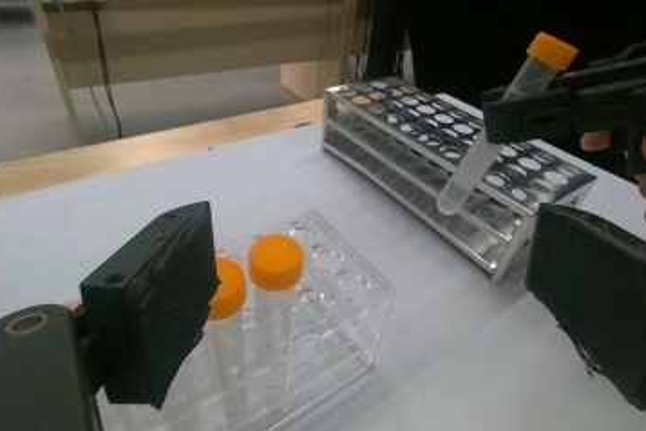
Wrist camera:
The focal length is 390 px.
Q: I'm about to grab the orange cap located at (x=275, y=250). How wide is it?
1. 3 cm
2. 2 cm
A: 2
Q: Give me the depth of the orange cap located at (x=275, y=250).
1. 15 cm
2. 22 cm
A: 1
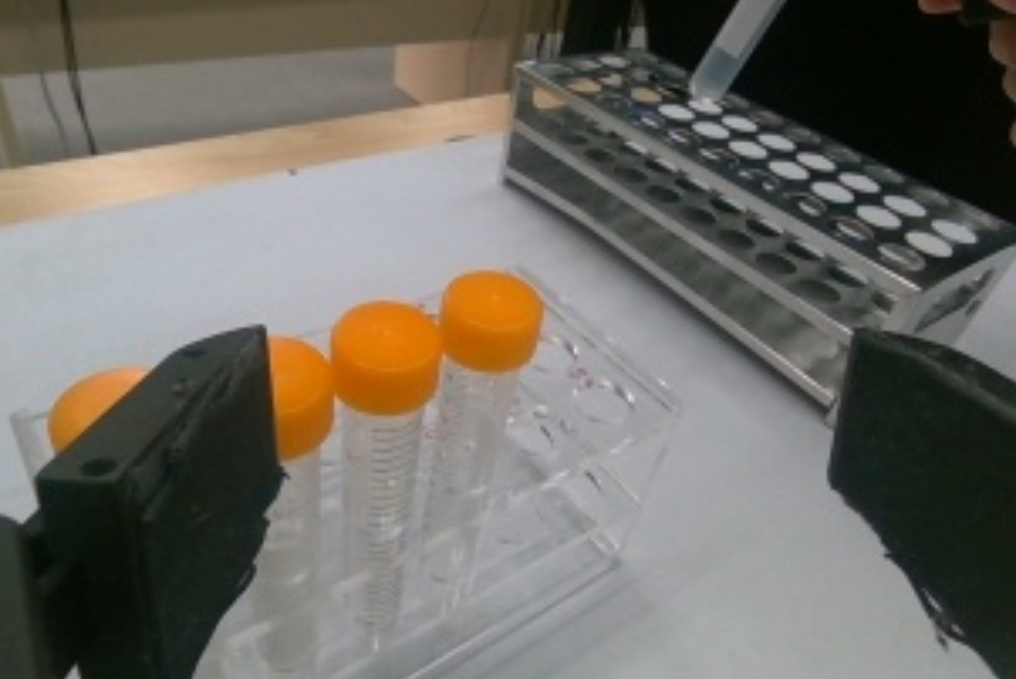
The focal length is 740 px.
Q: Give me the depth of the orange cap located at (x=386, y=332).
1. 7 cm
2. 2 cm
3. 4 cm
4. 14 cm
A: 4
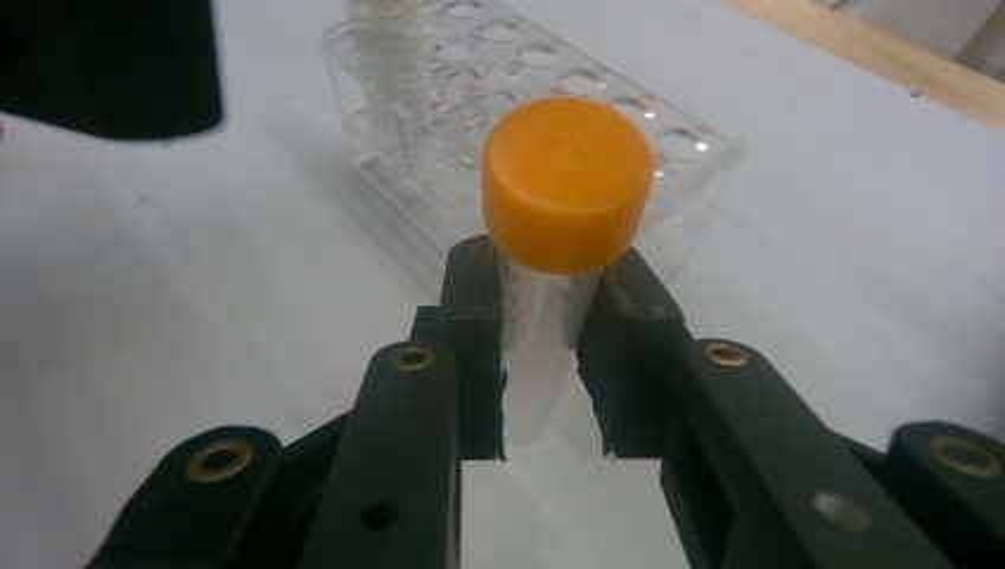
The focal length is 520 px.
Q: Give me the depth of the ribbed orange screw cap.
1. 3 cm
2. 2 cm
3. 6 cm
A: 3
